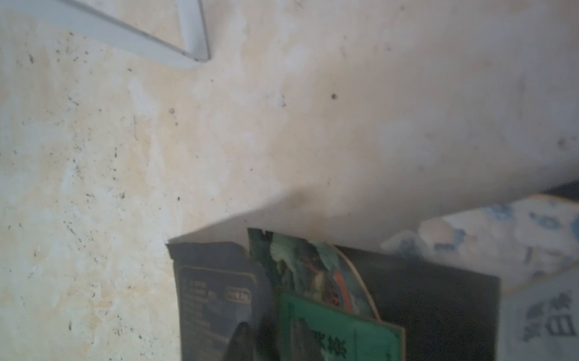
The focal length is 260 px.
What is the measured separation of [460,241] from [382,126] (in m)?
0.040

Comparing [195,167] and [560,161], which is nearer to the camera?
[560,161]

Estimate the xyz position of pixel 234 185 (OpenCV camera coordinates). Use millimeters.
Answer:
(-25, 2, 112)

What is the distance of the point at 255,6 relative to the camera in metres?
0.097

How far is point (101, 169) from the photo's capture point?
0.143 meters

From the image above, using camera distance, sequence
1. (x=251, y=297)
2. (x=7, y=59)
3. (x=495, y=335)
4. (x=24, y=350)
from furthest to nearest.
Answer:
(x=24, y=350) > (x=7, y=59) > (x=251, y=297) > (x=495, y=335)

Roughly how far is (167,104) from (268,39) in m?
0.058

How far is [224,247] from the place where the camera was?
114 mm

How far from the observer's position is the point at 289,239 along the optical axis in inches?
4.04

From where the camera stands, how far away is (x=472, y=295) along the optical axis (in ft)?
0.239

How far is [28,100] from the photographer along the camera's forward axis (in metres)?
0.161

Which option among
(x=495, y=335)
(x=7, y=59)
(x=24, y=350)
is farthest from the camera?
(x=24, y=350)

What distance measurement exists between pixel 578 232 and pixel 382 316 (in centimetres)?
5.5

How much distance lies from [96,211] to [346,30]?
0.540ft

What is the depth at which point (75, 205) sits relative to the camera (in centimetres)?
15.8

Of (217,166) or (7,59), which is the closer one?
(217,166)

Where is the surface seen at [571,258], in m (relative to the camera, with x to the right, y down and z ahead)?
(0.071, 0.018, 0.069)

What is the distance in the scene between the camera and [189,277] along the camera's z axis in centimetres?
12.5

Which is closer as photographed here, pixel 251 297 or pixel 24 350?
pixel 251 297

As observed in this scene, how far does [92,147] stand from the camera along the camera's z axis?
143 mm

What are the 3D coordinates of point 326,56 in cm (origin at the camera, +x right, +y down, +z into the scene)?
(1.3, -4.1, 9.1)

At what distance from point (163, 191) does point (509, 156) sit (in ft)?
0.451
